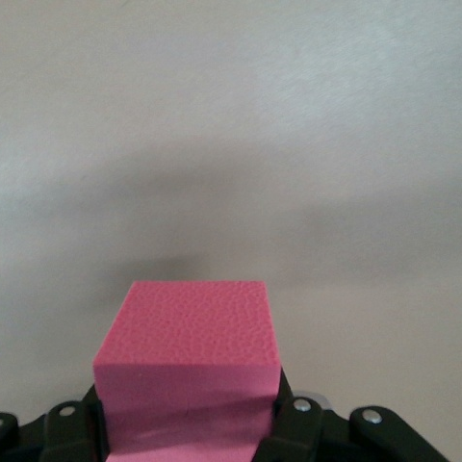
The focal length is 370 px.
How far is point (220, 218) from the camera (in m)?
0.28
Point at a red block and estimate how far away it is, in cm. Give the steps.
Pixel: (186, 363)
Edges: (94, 371), (279, 371)
Span in the image = 279 − 94 = 185 px
Physical span ≈ 5.8 cm
Depth = focal length × physical span / span in the image = 370 × 5.8 / 185 = 11.6 cm
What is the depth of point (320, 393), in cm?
31.6
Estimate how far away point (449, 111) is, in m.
0.25
